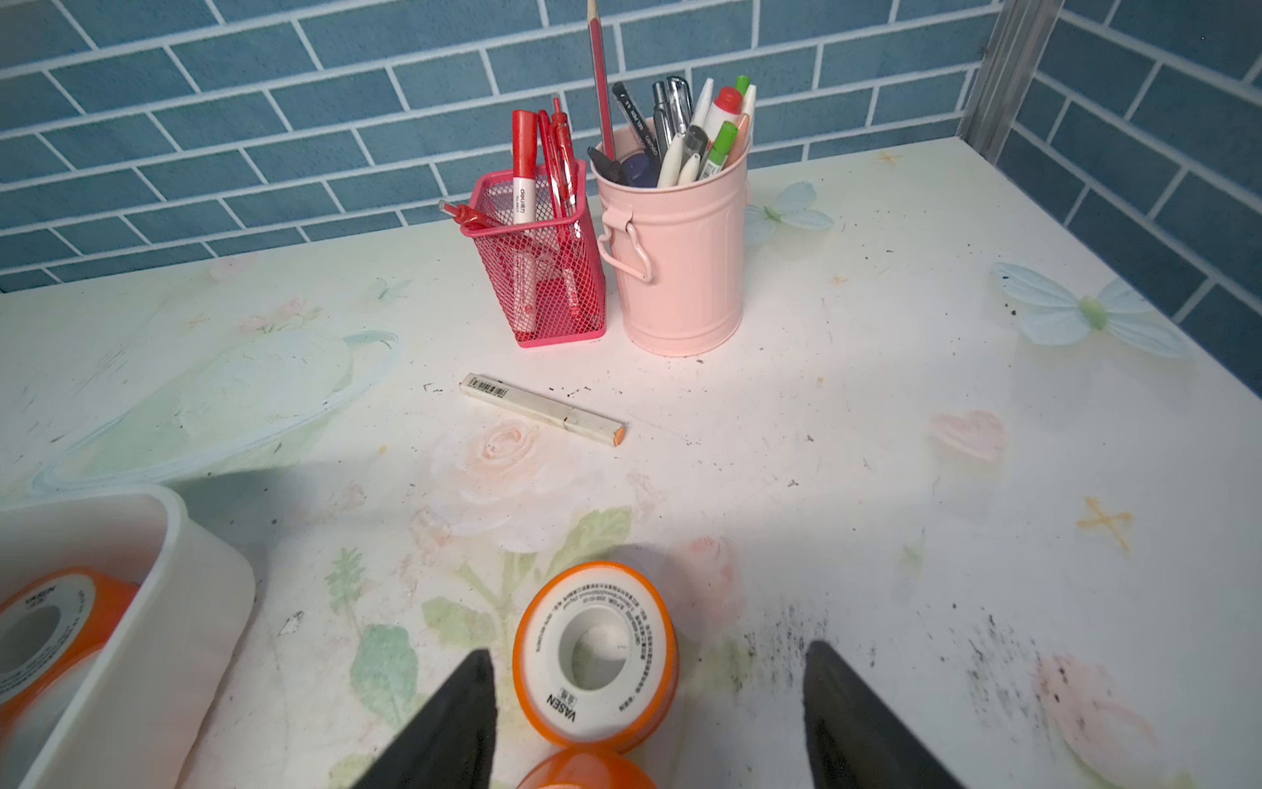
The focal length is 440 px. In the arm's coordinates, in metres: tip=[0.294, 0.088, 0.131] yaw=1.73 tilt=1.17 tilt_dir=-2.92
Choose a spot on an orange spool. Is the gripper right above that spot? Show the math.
Orange spool: at (595, 657)
Where the gripper would land: (686, 739)
Offset right in the picture ~ -0.043 m
Offset up in the picture ~ 0.031 m
Picture right, in the arm's axes = (cos(yaw), sin(yaw)) = (cos(1.73), sin(1.73)) = (-0.159, 0.987)
Picture up, in the arm's axes = (-sin(yaw), cos(yaw)) = (-0.987, -0.159)
Move = offset right * picture right + offset up * picture up = -0.043 * (-0.159, 0.987) + 0.031 * (-0.987, -0.159) = (-0.024, -0.047) m
New position = tip + move = (0.294, 0.088) + (-0.024, -0.047) = (0.270, 0.041) m
Distance to move = sqrt((-0.024)**2 + (-0.047)**2) = 0.053 m
Lined up (within 0.02 m)? 0.053 >= 0.02, so no
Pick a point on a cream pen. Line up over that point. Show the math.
Cream pen: at (541, 410)
Where the gripper would land: (686, 739)
Offset right in the picture ~ -0.087 m
Offset up in the picture ~ 0.173 m
Picture right, in the arm's axes = (cos(yaw), sin(yaw)) = (cos(1.73), sin(1.73)) = (-0.159, 0.987)
Picture up, in the arm's axes = (-sin(yaw), cos(yaw)) = (-0.987, -0.159)
Move = offset right * picture right + offset up * picture up = -0.087 * (-0.159, 0.987) + 0.173 * (-0.987, -0.159) = (-0.157, -0.113) m
New position = tip + move = (0.294, 0.088) + (-0.157, -0.113) = (0.137, -0.025) m
Distance to move = sqrt((-0.157)**2 + (-0.113)**2) = 0.193 m
Already lined up (within 0.02 m)? 0.193 >= 0.02, so no
